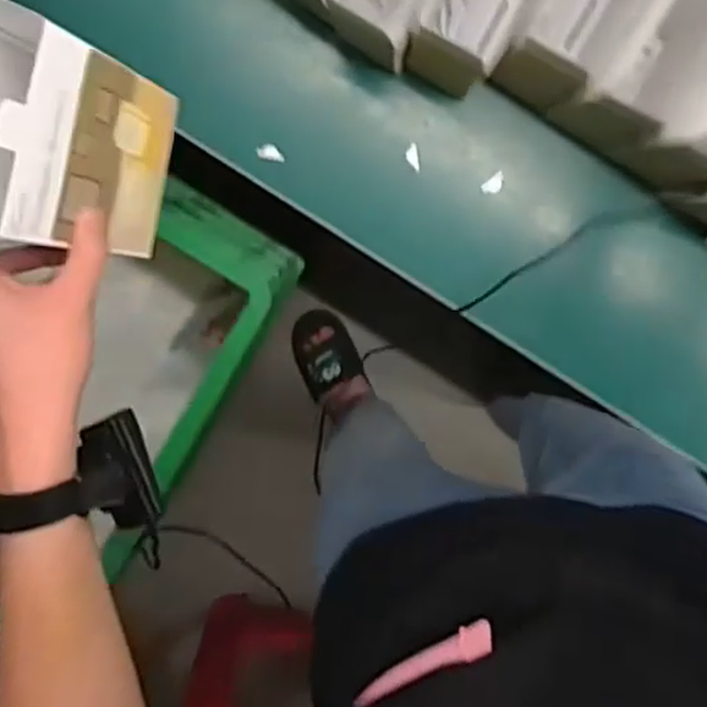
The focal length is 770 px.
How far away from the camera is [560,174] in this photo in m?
0.703

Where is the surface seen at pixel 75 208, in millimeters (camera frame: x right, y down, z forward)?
(-165, -87, 456)

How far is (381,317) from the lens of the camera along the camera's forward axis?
1.354 meters

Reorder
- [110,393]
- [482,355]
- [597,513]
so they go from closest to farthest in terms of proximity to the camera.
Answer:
[597,513] → [110,393] → [482,355]

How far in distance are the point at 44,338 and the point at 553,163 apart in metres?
0.471

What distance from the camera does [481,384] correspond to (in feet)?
4.400

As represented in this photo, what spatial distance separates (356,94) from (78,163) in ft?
1.040

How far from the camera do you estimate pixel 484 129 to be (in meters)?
0.694

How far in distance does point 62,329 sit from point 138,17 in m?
0.471

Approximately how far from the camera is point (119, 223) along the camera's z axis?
510 millimetres

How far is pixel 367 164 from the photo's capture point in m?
0.720

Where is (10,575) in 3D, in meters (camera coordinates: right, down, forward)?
(-0.188, 0.120, 0.448)

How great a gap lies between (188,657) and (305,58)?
3.978 feet

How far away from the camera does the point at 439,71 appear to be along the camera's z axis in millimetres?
612

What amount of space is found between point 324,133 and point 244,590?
3.403 feet

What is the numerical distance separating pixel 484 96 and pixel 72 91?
38.1 cm

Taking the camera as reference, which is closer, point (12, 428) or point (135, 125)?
point (12, 428)

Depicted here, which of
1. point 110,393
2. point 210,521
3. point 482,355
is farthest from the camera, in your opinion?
point 210,521

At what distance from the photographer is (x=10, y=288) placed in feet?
1.470

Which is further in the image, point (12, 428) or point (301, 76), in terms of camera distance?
point (301, 76)

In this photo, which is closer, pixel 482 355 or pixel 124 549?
pixel 124 549

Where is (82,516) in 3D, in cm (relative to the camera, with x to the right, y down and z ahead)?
(-15.3, 9.0, 45.7)

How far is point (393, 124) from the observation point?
70.0cm
